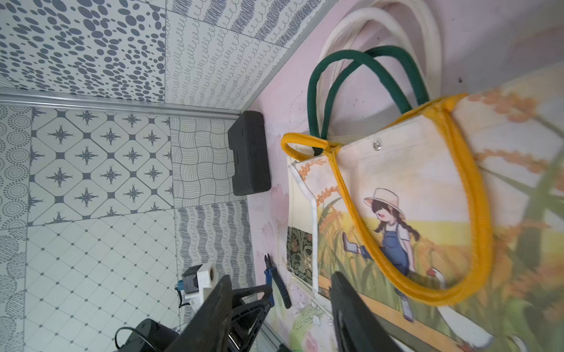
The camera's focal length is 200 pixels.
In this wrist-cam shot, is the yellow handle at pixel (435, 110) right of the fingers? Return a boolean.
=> true
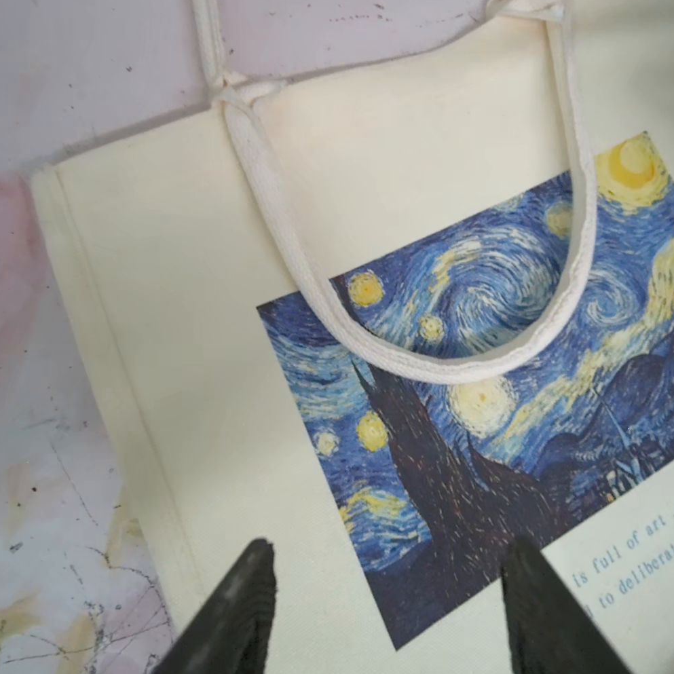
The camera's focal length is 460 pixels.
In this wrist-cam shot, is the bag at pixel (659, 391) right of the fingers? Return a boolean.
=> true
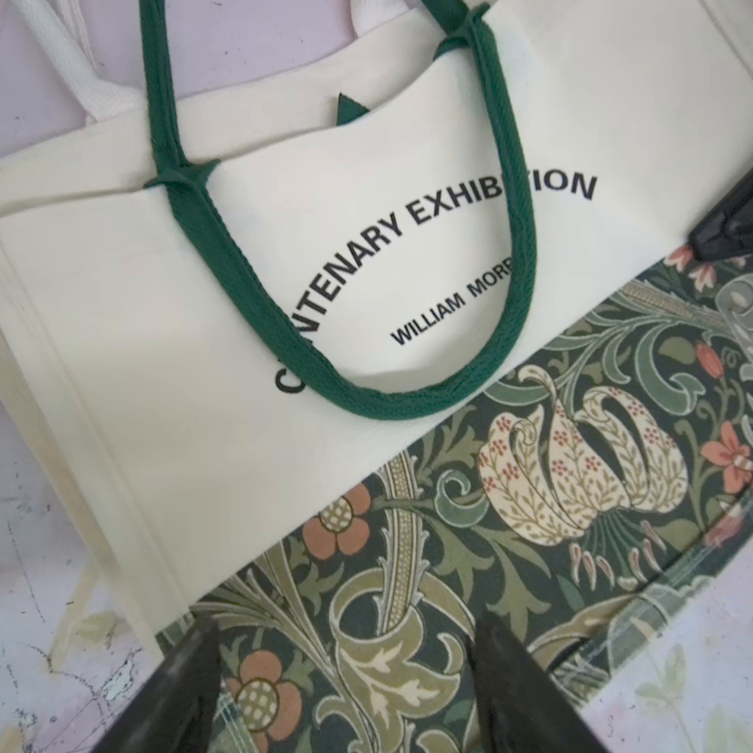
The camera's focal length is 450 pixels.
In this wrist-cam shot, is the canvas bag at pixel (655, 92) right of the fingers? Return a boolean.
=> true
